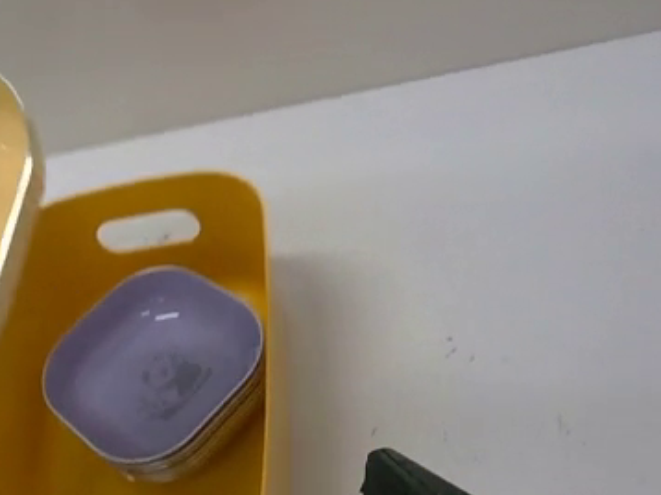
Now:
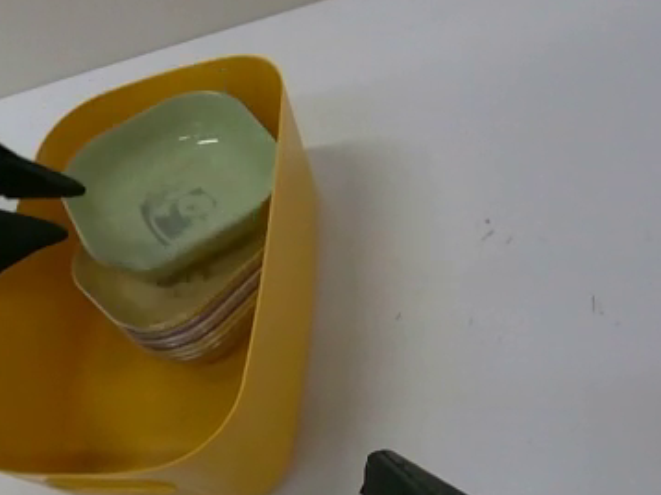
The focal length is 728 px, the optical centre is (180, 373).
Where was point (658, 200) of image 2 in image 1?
[604, 325]
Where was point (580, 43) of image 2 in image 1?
[515, 173]
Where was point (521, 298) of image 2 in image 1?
[491, 416]
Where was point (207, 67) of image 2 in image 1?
[179, 180]
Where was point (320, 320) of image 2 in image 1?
[294, 434]
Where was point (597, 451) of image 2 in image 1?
out of view
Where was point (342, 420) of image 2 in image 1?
out of view
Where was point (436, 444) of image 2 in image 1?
out of view
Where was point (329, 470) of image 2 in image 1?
out of view
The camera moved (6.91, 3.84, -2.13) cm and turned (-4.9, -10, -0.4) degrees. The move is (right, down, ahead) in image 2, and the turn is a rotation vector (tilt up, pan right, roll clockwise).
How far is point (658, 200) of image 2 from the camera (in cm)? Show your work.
In image 1: (604, 325)
Lens distortion: too large to triangulate
Estimated depth ≈ 44.4 cm
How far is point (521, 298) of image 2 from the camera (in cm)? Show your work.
In image 1: (491, 416)
Lens distortion: small
Without the rotation = (491, 416) rotated by (4.9, 10, 0.4) degrees = (654, 358)
Parallax in x = 654 − 521 = 133 px
Pixels from centre = 654 − 180 = 474 px
Depth = (focal length × move right − pixels from centre × move ahead) / parallax = (728 × 6.91 − 474 × (-2.13)) / 133 = (5030.48 − (-1009.62)) / 133 = 6040.1 / 133 = 45.4 cm
